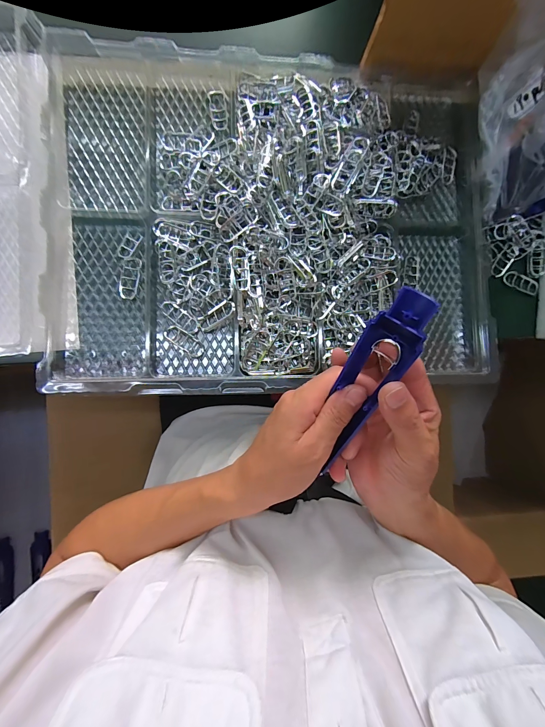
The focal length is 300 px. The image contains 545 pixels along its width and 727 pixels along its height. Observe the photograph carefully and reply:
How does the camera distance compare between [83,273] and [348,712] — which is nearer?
[348,712]

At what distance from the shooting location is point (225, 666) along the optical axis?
194 mm

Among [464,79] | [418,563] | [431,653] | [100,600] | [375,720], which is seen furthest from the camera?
[464,79]

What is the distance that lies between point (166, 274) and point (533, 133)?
0.537 meters

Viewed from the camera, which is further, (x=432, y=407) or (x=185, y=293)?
(x=185, y=293)

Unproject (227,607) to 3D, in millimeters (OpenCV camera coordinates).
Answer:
(-34, 185, 228)

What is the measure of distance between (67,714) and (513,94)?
713 millimetres

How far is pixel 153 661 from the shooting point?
0.617 ft

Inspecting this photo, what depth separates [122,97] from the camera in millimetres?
389

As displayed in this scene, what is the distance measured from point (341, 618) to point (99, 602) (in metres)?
0.195

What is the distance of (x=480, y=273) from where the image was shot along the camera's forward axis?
0.402m

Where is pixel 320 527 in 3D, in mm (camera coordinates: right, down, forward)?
(47, 160, 293)

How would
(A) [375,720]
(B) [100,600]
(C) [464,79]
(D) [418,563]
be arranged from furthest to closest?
(C) [464,79]
(D) [418,563]
(B) [100,600]
(A) [375,720]

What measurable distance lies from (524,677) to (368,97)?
58.7 centimetres

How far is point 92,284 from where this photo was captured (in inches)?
14.57

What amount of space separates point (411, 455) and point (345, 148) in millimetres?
372

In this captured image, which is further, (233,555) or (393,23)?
(393,23)

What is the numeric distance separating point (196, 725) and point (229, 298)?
1.153ft

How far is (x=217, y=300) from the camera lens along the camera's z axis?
0.376 meters

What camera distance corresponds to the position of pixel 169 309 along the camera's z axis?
14.81 inches

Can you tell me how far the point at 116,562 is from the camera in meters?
0.297

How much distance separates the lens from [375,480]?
10.08 inches

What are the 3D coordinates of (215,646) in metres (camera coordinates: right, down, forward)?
(-0.039, 0.192, 0.204)
